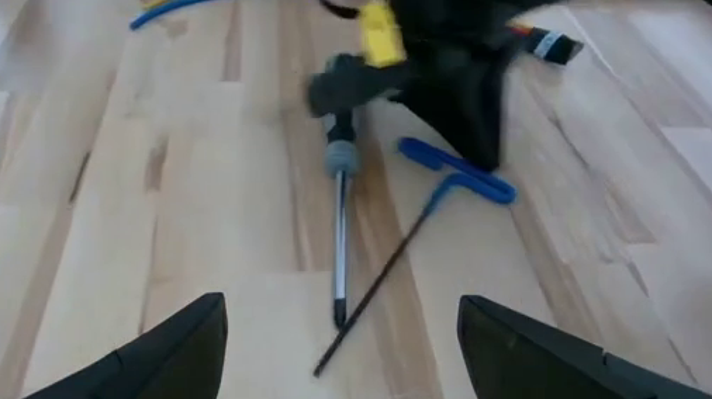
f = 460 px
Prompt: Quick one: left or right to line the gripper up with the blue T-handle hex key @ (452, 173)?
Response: Right.

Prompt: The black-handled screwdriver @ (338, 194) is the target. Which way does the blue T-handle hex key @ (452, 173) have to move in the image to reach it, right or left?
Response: Left.

